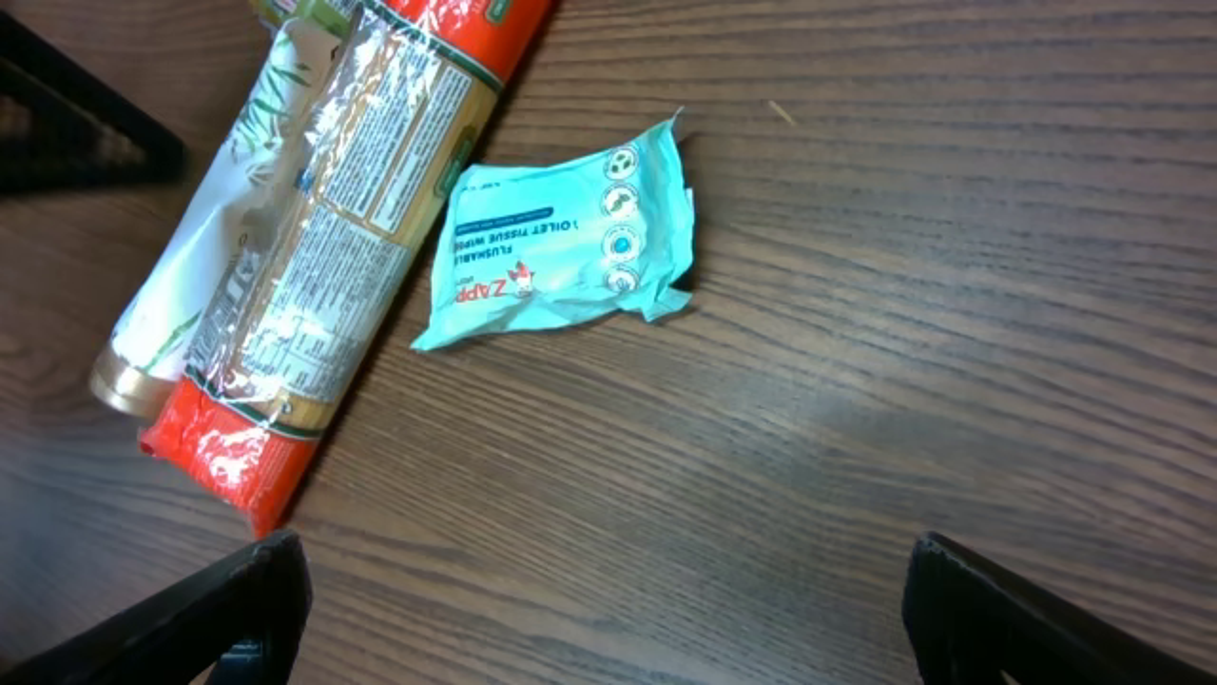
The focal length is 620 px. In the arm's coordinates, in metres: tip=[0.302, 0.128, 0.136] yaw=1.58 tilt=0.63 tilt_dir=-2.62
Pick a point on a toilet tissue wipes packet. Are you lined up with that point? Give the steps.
Toilet tissue wipes packet: pixel (567, 234)
Where the gripper would land, going straight down: (737, 472)
Gap right in the image ~ -0.055 m
Gap up in the image ~ 0.088 m
Image right, in the arm's axes = (cos(yaw), sin(yaw)) = (cos(1.58), sin(1.58)) = (-0.009, 1.000)
Image up, in the arm's axes = (-sin(yaw), cos(yaw)) = (-1.000, -0.009)
Move = gap right * image right + gap up * image up = -0.055 * (-0.009, 1.000) + 0.088 * (-1.000, -0.009) = (-0.088, -0.056) m
Target = tip + move = (0.302, 0.128) + (-0.088, -0.056) = (0.214, 0.072) m
Distance to move = sqrt((-0.088)**2 + (-0.056)**2) = 0.104 m
Lined up (within 0.02 m)? 0.104 >= 0.02, so no
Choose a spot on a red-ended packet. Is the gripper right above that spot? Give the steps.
Red-ended packet: pixel (432, 50)
Where the gripper would land, going straight down: (737, 472)
Gap right in the image ~ -0.114 m
Gap up in the image ~ 0.170 m
Image right, in the arm's axes = (cos(yaw), sin(yaw)) = (cos(1.58), sin(1.58)) = (-0.009, 1.000)
Image up, in the arm's axes = (-sin(yaw), cos(yaw)) = (-1.000, -0.009)
Move = gap right * image right + gap up * image up = -0.114 * (-0.009, 1.000) + 0.170 * (-1.000, -0.009) = (-0.169, -0.116) m
Target = tip + move = (0.302, 0.128) + (-0.169, -0.116) = (0.133, 0.012) m
Distance to move = sqrt((-0.169)**2 + (-0.116)**2) = 0.205 m
Lined up (within 0.02 m)? 0.205 >= 0.02, so no
